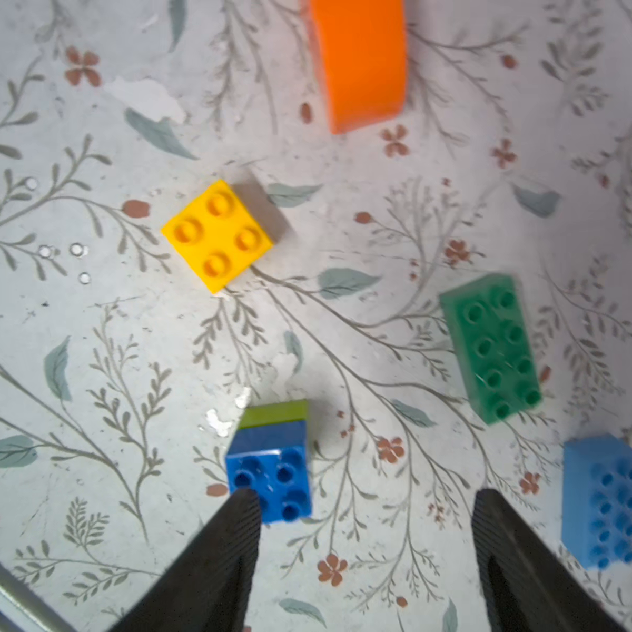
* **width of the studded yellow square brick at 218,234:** 3.2 cm
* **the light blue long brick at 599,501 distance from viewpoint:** 19.2 cm
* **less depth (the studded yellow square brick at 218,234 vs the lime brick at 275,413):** the studded yellow square brick
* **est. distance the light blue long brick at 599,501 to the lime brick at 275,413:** 17.9 cm
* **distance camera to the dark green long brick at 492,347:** 16.6 cm
